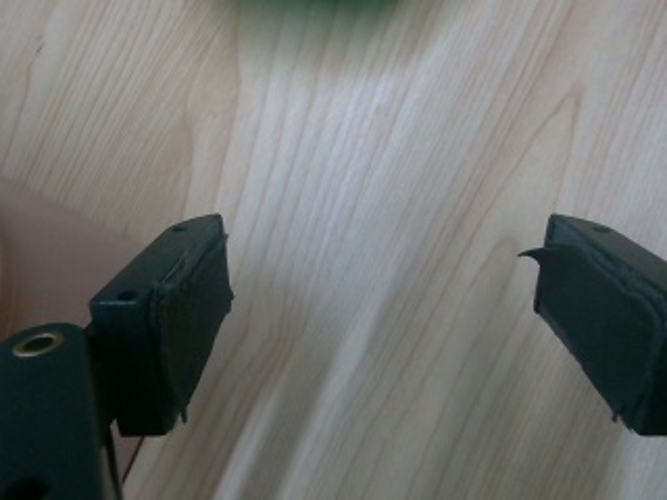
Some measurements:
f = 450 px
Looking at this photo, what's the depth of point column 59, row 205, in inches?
~7.6 in

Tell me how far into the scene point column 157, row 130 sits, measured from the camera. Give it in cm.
~18.2 cm

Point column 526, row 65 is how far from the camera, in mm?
~139 mm

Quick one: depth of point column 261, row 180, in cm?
~16.2 cm

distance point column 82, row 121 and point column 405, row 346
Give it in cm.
~16.6 cm

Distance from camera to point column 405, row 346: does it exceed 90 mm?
yes

